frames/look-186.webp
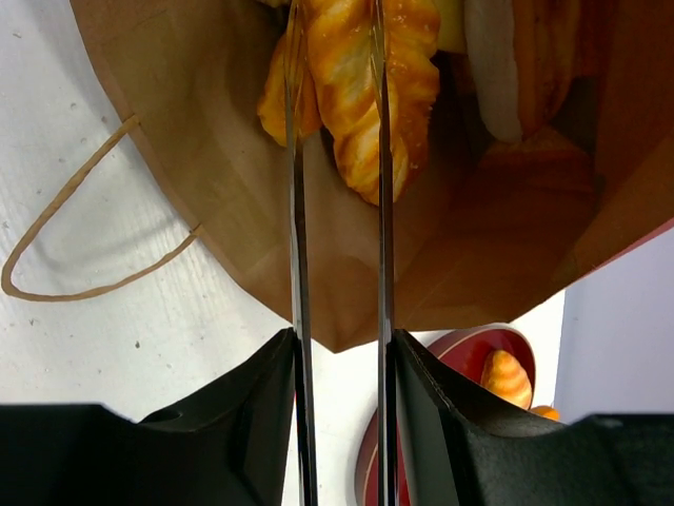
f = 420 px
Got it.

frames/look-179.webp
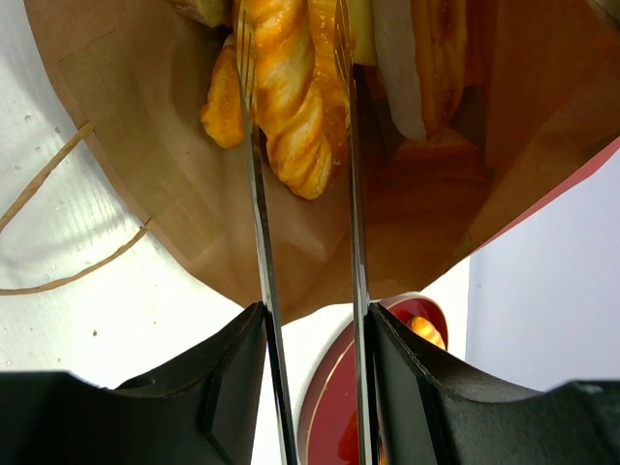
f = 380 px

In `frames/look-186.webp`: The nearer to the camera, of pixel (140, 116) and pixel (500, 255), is pixel (140, 116).
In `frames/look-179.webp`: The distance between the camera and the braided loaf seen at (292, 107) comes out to 25 centimeters.
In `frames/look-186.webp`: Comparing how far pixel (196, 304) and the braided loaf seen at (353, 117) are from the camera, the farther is pixel (196, 304).
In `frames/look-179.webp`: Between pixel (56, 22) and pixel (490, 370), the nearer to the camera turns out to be pixel (56, 22).
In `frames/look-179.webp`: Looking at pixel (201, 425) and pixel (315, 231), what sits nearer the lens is pixel (201, 425).
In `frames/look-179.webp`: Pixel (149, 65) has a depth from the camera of 23 centimeters.
